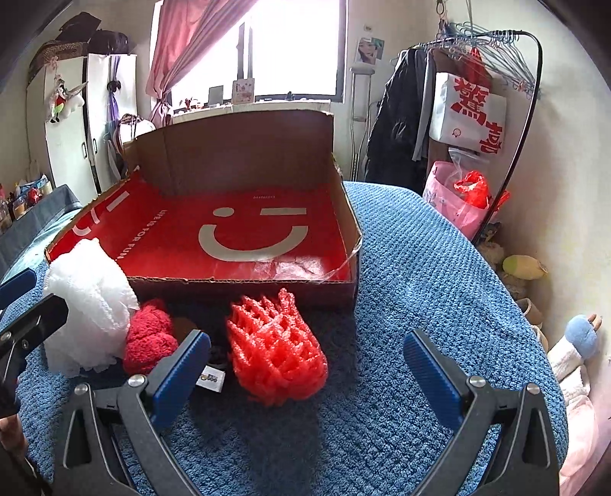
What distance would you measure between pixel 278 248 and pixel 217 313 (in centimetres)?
10.2

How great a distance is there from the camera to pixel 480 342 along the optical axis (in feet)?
0.500

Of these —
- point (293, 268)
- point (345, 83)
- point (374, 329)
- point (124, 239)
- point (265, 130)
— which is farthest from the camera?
point (345, 83)

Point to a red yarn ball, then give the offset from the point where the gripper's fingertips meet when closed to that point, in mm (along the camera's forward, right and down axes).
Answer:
(149, 336), offset (-17, -94, 6)

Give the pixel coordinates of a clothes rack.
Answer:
[540, 63]

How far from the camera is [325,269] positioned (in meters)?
0.222

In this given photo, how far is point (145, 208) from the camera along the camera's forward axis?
311 mm

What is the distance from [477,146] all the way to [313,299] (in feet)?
3.490

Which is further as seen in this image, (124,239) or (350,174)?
(350,174)

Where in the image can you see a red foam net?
(275,351)

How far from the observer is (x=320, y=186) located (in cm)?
38.2

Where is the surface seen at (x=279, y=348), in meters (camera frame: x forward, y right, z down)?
(0.104, -0.013, 0.039)

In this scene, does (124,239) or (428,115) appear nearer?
(124,239)

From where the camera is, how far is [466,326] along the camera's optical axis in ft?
0.549

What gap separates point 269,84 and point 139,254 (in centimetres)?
191.8

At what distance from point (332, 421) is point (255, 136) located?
375 millimetres

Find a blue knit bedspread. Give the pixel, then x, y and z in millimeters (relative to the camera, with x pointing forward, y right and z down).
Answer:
(420, 286), at (211, 112, 21)

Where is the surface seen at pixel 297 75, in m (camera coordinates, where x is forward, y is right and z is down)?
(1.435, -0.073, -1.529)

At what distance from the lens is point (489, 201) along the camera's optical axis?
0.603 meters

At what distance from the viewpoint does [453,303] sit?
19.1 cm

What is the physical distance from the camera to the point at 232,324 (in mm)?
126
